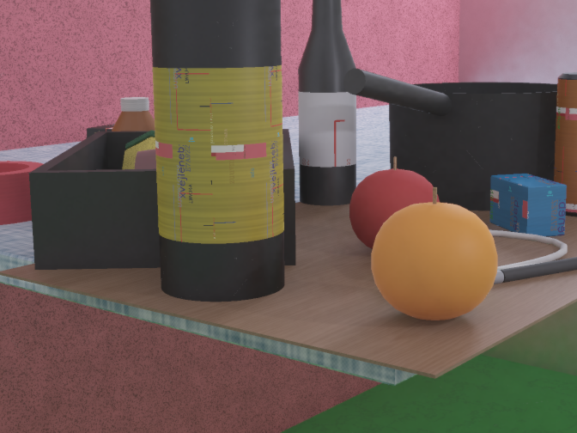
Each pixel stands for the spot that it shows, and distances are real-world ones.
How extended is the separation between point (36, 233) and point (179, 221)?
15.1 centimetres

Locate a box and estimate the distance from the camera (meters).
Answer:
(528, 204), 0.846 meters

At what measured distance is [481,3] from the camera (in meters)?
2.474

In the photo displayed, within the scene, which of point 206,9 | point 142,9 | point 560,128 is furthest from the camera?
point 142,9

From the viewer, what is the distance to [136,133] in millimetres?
1034

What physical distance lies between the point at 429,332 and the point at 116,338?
4.044 feet

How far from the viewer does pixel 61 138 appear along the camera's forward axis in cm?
161.8

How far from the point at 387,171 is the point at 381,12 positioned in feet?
5.043

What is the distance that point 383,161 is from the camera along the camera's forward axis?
1354 mm

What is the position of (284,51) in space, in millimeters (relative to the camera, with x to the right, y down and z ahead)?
(-8, -335, 2017)

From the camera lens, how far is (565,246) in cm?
79.3

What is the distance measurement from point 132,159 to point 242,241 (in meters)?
0.303

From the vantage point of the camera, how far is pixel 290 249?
764 mm

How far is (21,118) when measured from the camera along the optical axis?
61.28 inches

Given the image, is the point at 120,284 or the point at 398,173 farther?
the point at 398,173

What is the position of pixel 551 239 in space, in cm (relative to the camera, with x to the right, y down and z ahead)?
(21.8, 1.9, 82.2)

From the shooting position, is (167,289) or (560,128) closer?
(167,289)

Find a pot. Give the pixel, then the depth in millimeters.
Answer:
(465, 131), 967 millimeters

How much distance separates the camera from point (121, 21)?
66.39 inches
